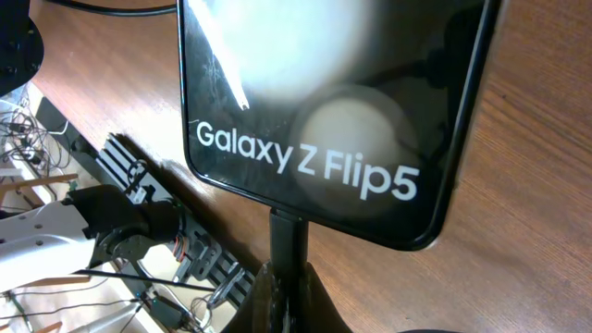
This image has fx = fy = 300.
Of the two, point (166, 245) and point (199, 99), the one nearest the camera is point (199, 99).
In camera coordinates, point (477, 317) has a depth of 12.8 inches.
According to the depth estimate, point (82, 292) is 75.6 inches from the camera.
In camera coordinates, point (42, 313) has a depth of 81.6 inches.
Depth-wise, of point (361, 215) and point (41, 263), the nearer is point (361, 215).
